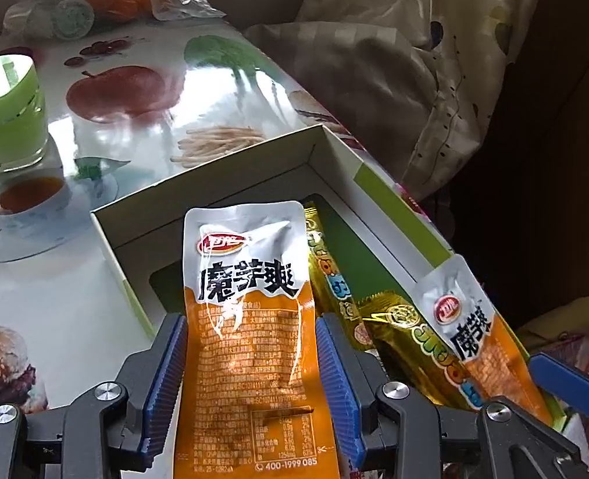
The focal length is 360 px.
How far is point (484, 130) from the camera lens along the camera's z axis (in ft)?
1.725

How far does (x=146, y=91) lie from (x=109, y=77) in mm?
43

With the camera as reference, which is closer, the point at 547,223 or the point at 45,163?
the point at 45,163

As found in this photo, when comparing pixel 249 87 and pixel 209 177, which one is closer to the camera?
pixel 209 177

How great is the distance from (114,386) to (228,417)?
45 millimetres

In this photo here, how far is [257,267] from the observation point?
0.448 feet

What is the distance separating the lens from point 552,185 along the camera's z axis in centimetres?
65.1

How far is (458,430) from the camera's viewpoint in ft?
0.227

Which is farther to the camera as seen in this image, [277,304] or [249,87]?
[249,87]

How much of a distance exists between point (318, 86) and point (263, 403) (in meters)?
0.489

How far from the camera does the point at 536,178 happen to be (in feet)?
2.239

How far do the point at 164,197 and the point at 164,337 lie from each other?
87mm

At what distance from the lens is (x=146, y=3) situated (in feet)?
0.960

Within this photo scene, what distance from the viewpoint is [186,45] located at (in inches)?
11.94

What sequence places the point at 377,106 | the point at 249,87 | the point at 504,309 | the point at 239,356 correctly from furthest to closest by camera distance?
the point at 504,309, the point at 377,106, the point at 249,87, the point at 239,356

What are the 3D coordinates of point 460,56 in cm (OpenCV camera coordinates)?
(25.3, -26.4, 43.9)

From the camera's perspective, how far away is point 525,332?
729mm

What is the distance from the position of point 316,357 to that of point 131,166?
16.5cm

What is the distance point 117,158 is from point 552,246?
0.880m

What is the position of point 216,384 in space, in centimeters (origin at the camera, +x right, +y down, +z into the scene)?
(-2.5, 4.9, 11.2)

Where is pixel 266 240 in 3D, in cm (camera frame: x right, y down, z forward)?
(-1.1, 0.0, 14.3)

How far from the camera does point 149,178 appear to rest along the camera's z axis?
0.671 ft

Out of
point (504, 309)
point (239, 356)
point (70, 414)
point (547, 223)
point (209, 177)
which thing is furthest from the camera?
point (504, 309)
